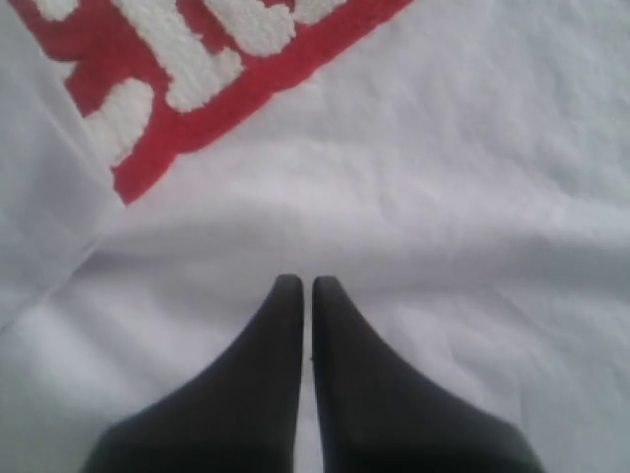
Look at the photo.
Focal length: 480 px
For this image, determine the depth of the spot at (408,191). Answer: approximately 17.0 centimeters
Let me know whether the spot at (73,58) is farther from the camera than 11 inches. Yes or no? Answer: no
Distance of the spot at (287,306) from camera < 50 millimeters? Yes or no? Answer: no
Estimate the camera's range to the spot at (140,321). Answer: approximately 14.1 centimeters
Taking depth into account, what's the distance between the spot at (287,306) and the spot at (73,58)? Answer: approximately 10.0 centimeters
